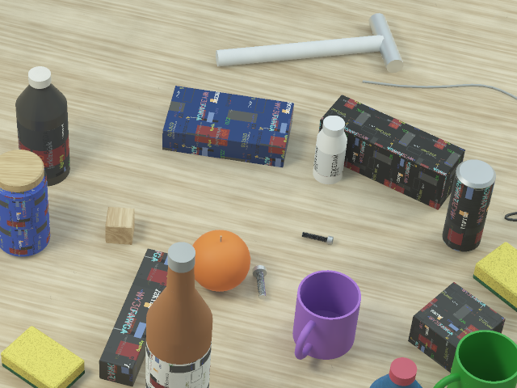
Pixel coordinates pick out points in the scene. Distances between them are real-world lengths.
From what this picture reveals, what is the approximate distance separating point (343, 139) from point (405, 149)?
0.087 m

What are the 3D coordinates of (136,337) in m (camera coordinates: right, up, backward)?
(-0.152, -0.179, -1.922)

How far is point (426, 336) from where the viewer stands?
6.412 feet

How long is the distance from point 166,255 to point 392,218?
13.08 inches

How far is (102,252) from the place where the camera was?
6.776ft

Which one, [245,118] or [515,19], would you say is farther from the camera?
[515,19]

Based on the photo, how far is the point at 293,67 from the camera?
2.343 m

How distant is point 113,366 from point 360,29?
77.8cm

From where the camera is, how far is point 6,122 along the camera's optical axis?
2.226 m

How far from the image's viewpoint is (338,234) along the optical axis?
2.113 meters

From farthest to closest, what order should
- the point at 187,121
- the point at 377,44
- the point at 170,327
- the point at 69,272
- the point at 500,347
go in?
the point at 377,44 → the point at 187,121 → the point at 69,272 → the point at 500,347 → the point at 170,327

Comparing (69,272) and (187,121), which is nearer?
(69,272)

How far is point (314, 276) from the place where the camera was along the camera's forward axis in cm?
195.6

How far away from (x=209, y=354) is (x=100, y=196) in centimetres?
42.7

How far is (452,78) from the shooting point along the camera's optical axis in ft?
7.697

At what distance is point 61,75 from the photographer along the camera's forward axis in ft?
7.550

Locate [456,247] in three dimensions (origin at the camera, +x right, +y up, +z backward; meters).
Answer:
(0.269, -0.073, -2.094)
